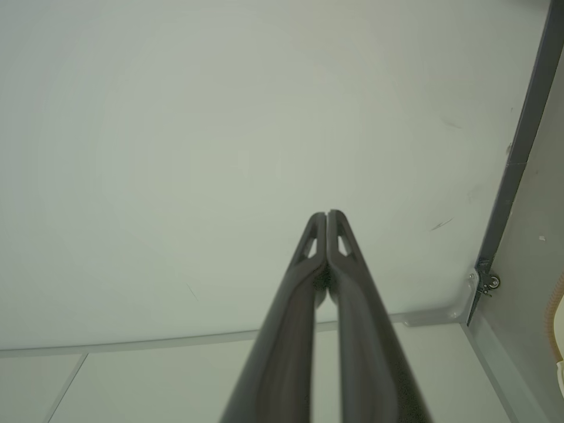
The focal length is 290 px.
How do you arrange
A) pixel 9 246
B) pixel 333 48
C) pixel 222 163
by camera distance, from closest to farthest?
1. pixel 333 48
2. pixel 222 163
3. pixel 9 246

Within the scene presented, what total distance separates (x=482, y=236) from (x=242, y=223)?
604mm

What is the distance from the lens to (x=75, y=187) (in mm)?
617

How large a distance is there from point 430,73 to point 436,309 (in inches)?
26.05

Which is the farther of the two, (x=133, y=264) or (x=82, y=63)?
(x=133, y=264)

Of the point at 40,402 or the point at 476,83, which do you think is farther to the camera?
the point at 40,402

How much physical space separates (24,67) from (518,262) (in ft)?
3.242

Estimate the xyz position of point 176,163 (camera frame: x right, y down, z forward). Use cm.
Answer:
(-20.0, -9.3, 59.2)

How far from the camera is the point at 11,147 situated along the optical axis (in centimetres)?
57.5

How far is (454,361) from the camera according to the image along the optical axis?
0.762 m

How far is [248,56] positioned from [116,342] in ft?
2.837

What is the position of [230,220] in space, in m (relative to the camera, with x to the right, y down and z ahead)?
(-0.113, 0.019, 0.664)

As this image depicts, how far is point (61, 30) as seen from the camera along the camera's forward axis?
0.481 m

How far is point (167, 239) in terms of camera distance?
27.04 inches

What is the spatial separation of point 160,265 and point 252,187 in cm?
31.0

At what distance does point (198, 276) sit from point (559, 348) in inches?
28.89

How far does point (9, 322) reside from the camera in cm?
83.0

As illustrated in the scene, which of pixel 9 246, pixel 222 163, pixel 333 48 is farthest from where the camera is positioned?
pixel 9 246

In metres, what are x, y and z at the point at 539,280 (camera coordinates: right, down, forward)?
(0.514, 0.136, 0.509)

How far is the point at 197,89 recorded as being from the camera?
1.725 ft

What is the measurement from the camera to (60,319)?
2.706 feet

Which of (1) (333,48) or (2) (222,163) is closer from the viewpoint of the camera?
(1) (333,48)

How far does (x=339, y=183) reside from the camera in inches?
24.35
